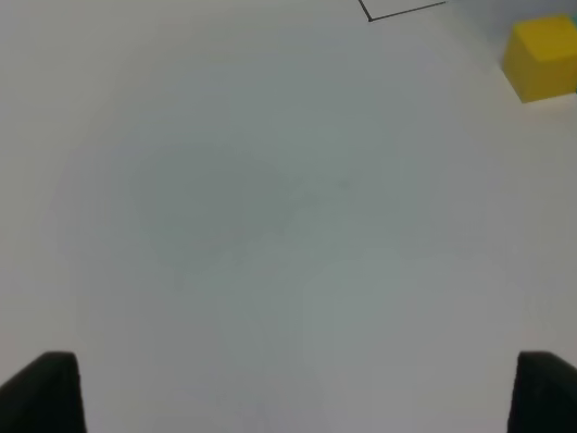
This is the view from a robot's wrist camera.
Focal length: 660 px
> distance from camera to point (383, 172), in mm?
348 mm
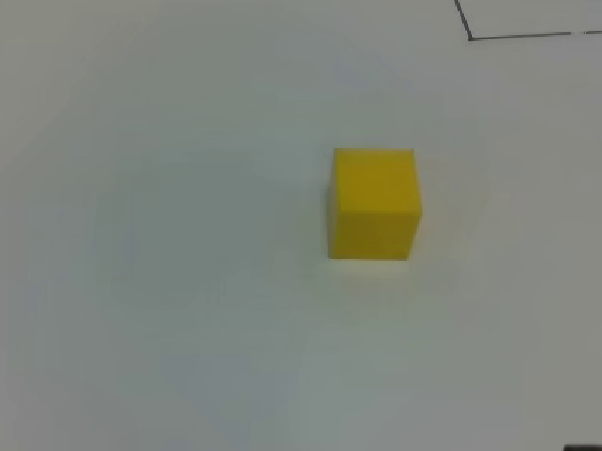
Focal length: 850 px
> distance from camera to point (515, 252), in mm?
346 mm
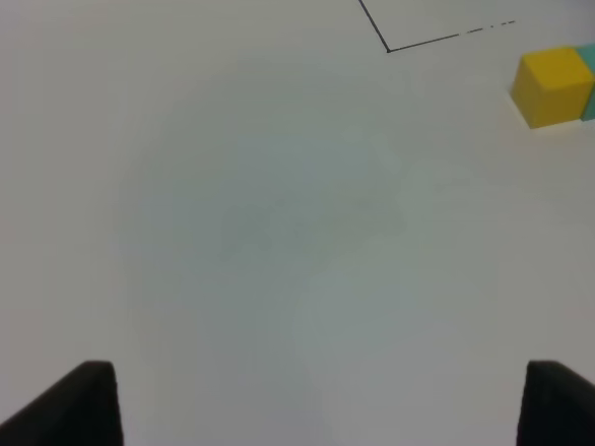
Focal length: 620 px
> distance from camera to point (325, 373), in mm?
279 mm
